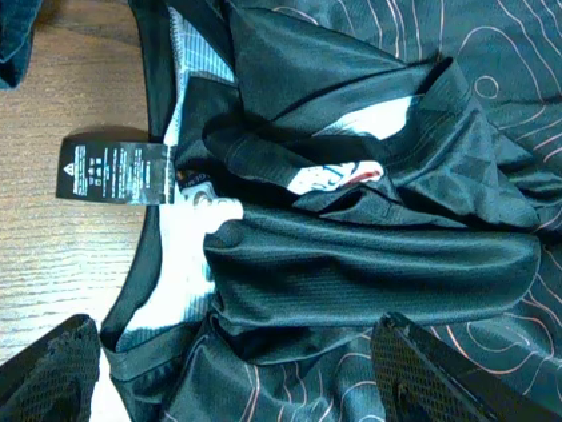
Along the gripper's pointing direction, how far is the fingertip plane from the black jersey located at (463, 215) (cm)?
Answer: That'd be 14.2 centimetres.
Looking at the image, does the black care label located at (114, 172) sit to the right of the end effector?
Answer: nope
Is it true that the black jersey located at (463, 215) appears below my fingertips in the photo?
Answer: Nope.
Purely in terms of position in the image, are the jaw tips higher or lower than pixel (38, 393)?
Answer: The jaw tips are higher in the image.
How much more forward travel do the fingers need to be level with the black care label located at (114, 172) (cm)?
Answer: Around 11.6 centimetres forward.
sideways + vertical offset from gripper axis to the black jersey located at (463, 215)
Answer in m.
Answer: Move the gripper 0.129 metres to the right and 0.053 metres down.
